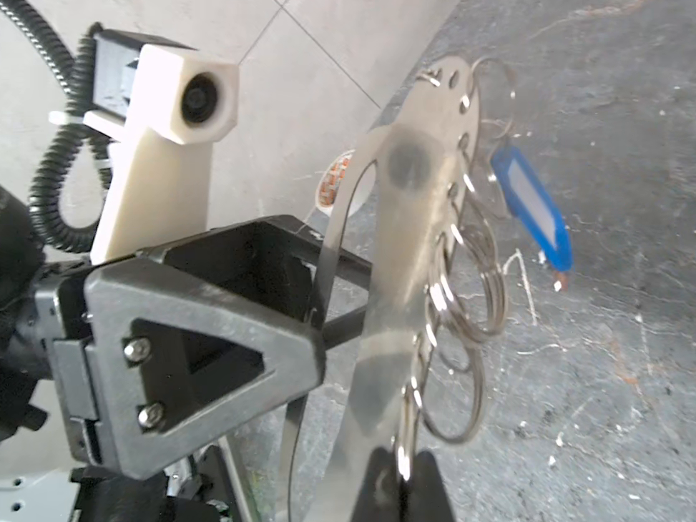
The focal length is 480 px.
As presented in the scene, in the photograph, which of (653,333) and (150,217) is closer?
(150,217)

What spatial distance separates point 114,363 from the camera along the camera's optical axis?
17.2 centimetres

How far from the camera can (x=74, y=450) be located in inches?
7.90

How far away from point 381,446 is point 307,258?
0.122 metres

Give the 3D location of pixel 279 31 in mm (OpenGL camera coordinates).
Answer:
(-97, 309, -672)

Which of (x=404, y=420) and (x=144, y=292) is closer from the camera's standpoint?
(x=404, y=420)

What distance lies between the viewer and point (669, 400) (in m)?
0.282

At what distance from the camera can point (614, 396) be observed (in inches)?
12.02

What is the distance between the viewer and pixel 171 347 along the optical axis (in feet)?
0.588

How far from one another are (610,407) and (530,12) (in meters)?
0.440

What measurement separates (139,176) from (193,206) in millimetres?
30

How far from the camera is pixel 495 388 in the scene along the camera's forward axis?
372mm

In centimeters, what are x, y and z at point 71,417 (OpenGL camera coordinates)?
(-9.6, -5.0, -19.1)

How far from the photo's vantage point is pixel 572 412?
0.322 meters

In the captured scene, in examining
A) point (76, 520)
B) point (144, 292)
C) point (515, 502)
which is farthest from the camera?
point (76, 520)

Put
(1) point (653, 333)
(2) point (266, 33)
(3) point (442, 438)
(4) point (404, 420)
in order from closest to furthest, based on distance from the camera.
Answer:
1. (4) point (404, 420)
2. (1) point (653, 333)
3. (3) point (442, 438)
4. (2) point (266, 33)

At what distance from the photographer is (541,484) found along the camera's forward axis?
0.320 meters

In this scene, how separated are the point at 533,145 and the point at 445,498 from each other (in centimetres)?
42.1

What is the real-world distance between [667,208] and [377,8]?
548mm

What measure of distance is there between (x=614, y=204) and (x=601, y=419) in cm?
15.2

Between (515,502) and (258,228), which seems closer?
(258,228)

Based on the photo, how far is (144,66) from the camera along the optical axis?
6.80 inches

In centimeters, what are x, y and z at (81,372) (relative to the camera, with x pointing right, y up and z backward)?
(-8.9, -3.4, -18.2)
